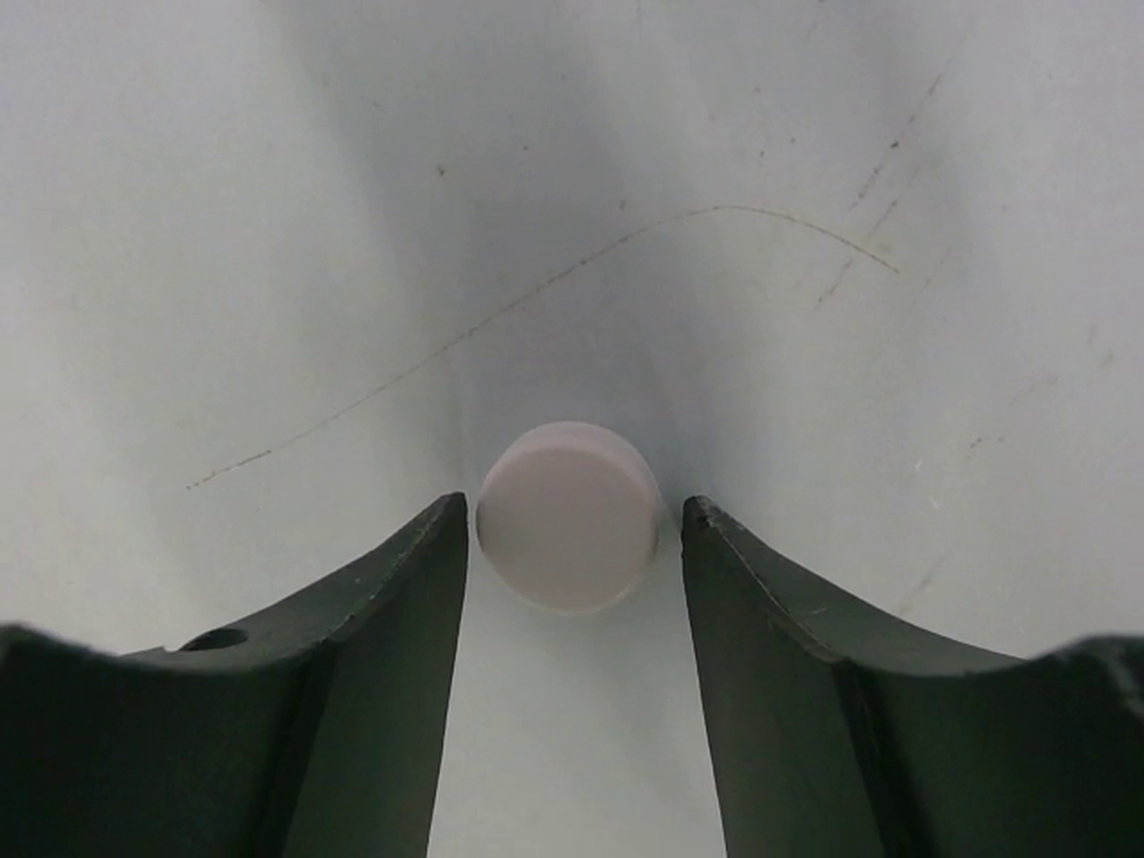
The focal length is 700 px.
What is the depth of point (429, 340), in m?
0.153
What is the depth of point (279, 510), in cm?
16.9
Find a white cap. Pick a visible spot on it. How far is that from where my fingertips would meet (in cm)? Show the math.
Where the fingertips would meet: at (574, 513), depth: about 14.9 cm
White cap: at (569, 504), depth: about 14.1 cm
Forward = object depth - fingertip depth = 14.1 - 14.9 = -0.8 cm
Right of the fingertips: about -0.1 cm
Down from the fingertips: about -0.3 cm
Total distance = sqrt(forward^2 + right^2 + down^2) = sqrt((-0.8)^2 + (-0.1)^2 + (-0.3)^2) = 0.9 cm
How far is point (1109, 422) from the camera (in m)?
0.133
